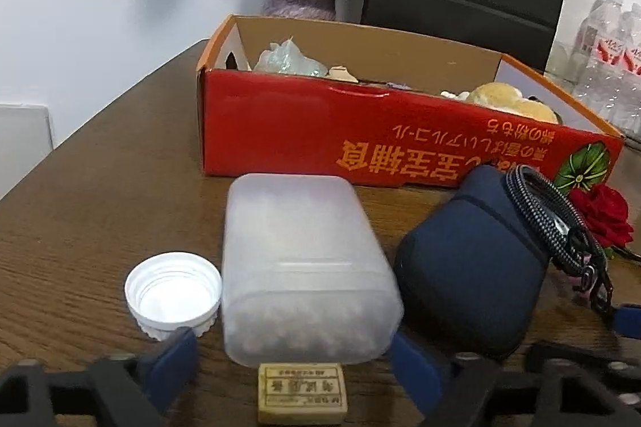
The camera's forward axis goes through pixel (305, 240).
Express the location of the navy pouch relative to the camera as a 3D vector in cm, with the axes being x right, y down, z forward.

(7.5, 1.7, 17.3)

Determine the vector, in cm, from the camera's origin to the small yellow eraser, with components along x right, y down, z forward.

(0.2, 5.5, 14.1)

